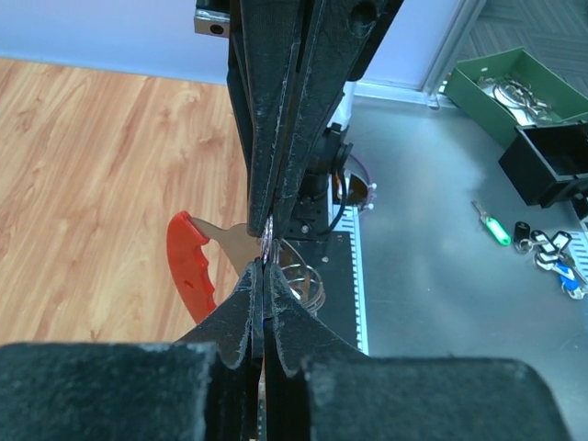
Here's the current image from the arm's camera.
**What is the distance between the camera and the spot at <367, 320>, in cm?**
about 52.5 centimeters

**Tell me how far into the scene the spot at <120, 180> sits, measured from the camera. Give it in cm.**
about 59.4 centimeters

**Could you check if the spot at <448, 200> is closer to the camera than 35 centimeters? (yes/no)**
no

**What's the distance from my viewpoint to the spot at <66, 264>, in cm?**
about 50.4 centimeters

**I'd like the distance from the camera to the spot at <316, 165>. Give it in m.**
about 0.525 meters

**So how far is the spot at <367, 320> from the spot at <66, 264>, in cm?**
about 40.3 centimeters

